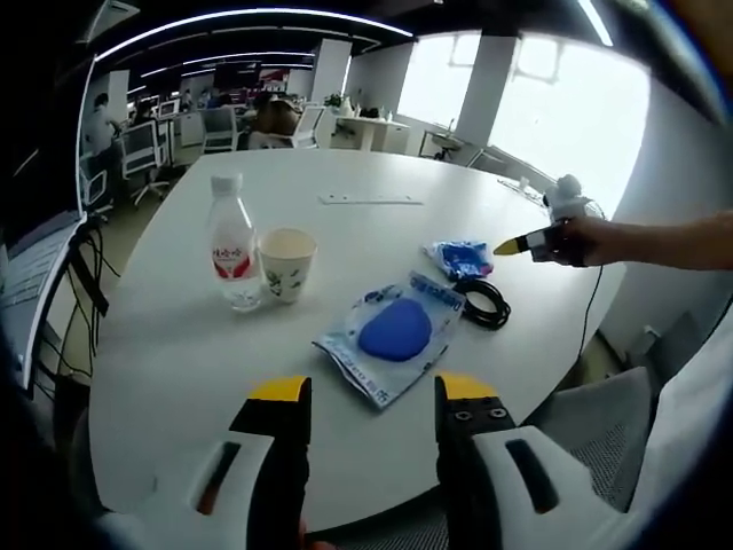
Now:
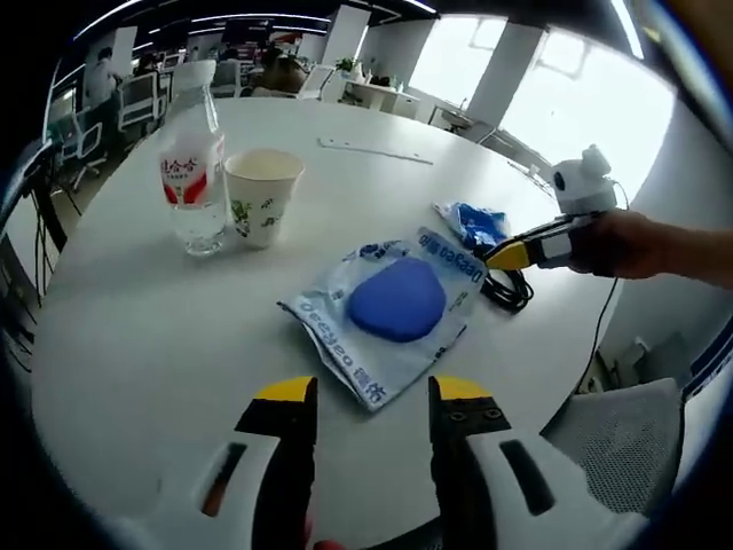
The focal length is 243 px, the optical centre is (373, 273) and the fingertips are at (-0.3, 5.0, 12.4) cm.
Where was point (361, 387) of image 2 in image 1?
[372, 392]
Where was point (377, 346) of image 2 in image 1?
[381, 365]
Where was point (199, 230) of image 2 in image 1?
[242, 293]
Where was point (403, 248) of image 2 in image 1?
[398, 290]
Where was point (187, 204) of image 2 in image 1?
[235, 278]
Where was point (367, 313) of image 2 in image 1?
[373, 343]
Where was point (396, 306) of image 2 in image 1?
[394, 336]
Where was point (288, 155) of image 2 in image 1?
[304, 234]
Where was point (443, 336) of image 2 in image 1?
[430, 354]
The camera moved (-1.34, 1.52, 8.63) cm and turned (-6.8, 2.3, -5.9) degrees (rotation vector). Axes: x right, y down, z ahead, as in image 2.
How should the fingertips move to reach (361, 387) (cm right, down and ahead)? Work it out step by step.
In image 1: (372, 392)
Lens distortion: too large to triangulate
Estimated depth: about 14.9 cm
Right of the camera: about -0.8 cm
Down from the camera: about 7.6 cm
From the fingertips = (right, down, depth) - fingertips = (-0.8, 7.6, 14.9) - (-0.3, 5.0, 12.4) = (-0.5, 2.6, 2.5) cm
Between the fingers? no
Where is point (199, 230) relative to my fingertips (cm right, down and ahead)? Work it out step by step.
In image 1: (242, 293)
Lens distortion: too large to triangulate
Estimated depth: about 17.1 cm
Right of the camera: about -15.3 cm
Down from the camera: about -3.7 cm
From the fingertips = (right, down, depth) - fingertips = (-15.3, -3.7, 17.1) - (-0.3, 5.0, 12.4) = (-15.0, -8.7, 4.7) cm
Between the fingers? no
